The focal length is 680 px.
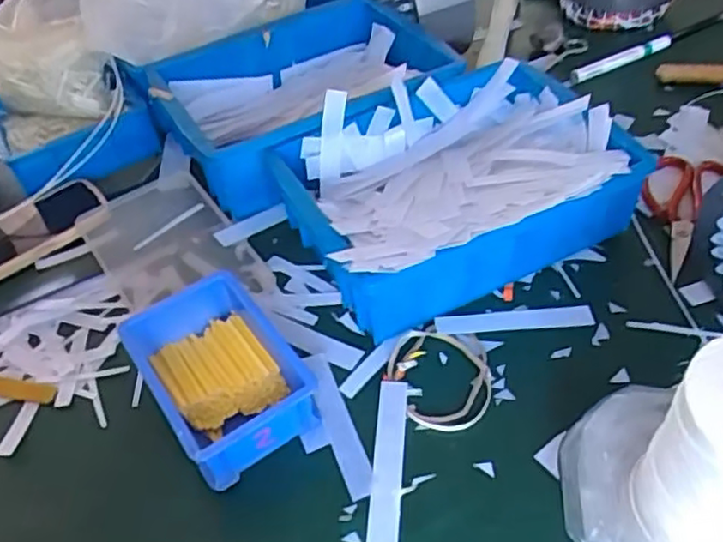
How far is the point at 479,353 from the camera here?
1.753ft

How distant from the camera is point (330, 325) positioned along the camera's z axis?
573mm

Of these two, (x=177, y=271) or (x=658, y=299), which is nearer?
(x=658, y=299)

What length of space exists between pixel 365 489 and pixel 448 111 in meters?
0.375

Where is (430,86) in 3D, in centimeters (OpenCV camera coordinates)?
(6.4, -17.3, 63.1)

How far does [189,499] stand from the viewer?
1.541 feet

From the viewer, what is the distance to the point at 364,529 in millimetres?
445

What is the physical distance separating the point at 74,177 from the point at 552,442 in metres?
0.540

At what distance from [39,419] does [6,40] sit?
39.4 cm

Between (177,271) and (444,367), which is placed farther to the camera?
(177,271)

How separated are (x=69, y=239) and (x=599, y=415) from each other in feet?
1.631

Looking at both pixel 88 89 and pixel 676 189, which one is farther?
pixel 88 89

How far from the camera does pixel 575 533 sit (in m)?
0.403

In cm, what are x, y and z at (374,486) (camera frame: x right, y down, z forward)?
(0.9, 14.7, 45.9)

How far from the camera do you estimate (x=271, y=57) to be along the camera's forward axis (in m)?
0.766

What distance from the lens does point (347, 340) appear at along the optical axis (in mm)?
556

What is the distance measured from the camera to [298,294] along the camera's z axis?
23.51 inches

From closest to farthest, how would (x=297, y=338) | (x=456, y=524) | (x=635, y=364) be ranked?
(x=456, y=524)
(x=635, y=364)
(x=297, y=338)

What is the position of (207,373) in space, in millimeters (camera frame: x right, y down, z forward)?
(-119, 80, 525)

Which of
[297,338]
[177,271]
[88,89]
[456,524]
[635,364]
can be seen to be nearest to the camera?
[456,524]

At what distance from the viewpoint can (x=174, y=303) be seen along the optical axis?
0.541 meters

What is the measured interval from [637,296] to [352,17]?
0.446 metres

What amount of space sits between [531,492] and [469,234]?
180mm
